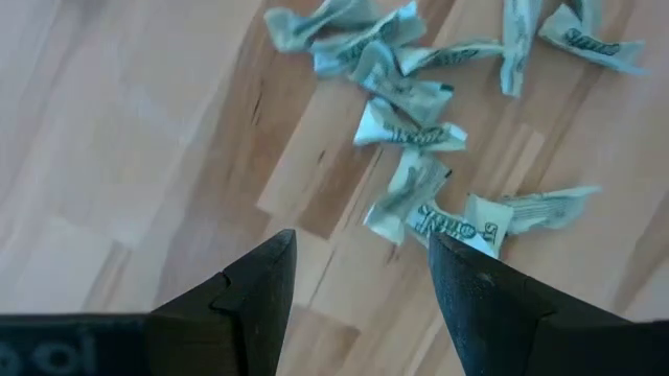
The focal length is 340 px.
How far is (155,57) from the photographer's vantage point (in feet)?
0.542

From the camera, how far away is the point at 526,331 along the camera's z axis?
0.062 m

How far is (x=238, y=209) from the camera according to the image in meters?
0.181

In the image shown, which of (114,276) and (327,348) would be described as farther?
(327,348)

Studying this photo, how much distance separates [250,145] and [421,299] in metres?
0.134

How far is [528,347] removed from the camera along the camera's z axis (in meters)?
0.061

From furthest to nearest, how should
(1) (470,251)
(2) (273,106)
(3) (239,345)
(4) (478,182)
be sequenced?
(4) (478,182) → (2) (273,106) → (1) (470,251) → (3) (239,345)

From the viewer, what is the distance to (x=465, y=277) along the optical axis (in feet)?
0.271

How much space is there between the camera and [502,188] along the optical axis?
0.201 m

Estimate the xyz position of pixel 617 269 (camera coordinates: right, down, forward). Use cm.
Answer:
(18.5, 5.2, 22.1)

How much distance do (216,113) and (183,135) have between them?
20 mm

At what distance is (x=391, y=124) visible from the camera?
0.178 m

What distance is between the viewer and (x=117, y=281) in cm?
17.7

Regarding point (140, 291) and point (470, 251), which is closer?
point (470, 251)

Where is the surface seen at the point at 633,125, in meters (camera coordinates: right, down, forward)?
(0.185, -0.041, 0.209)

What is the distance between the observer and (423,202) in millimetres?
181

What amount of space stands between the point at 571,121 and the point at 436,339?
156 mm

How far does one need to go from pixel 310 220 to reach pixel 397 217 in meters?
0.047

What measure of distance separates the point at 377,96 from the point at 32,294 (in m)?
0.206

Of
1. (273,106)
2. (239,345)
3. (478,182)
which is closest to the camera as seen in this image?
(239,345)

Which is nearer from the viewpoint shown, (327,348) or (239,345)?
(239,345)

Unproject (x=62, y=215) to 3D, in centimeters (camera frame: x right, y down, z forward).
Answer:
(-13.9, 1.2, 16.9)

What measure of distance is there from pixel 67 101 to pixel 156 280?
99mm
